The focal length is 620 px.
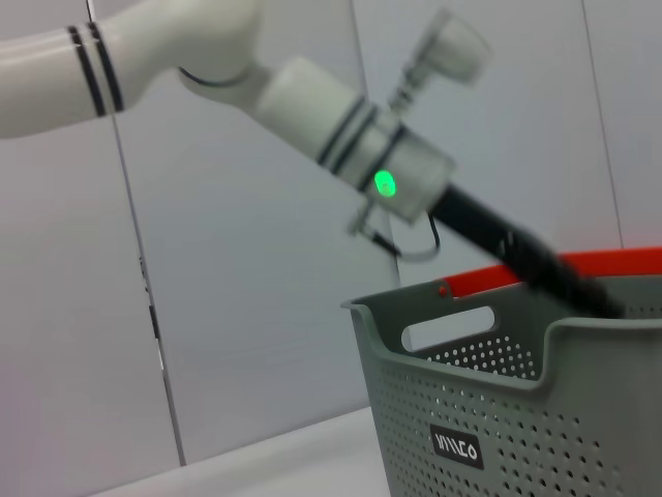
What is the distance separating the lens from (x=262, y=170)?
0.878 metres

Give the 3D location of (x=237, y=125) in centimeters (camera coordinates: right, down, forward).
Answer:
(-13.8, -17.2, 86.6)

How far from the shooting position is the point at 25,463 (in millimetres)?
752

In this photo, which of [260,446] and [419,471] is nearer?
[419,471]

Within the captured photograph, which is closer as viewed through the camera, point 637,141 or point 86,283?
point 637,141

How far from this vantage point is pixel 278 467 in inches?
28.79

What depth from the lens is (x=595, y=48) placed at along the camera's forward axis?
587 mm

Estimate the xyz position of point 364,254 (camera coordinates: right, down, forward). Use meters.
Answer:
(0.041, 0.006, 0.937)

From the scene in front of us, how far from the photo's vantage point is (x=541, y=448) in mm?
346

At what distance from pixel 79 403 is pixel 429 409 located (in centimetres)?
51.3

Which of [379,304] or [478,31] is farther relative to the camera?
[478,31]

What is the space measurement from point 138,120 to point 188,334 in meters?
0.287

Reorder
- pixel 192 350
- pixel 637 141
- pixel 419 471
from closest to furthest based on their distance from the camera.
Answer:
pixel 419 471
pixel 637 141
pixel 192 350

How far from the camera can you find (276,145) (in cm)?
88.7

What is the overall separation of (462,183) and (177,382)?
1.471ft

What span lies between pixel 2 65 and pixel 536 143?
501 millimetres

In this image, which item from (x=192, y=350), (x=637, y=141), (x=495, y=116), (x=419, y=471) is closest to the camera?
(x=419, y=471)

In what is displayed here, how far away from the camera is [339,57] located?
928mm

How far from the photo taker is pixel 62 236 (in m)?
0.776

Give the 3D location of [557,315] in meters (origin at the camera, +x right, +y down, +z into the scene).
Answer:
(0.224, 0.066, 0.643)

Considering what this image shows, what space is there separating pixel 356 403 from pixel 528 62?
1.713 ft

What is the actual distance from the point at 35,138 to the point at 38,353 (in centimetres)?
26.1

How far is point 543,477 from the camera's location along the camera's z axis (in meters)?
0.349
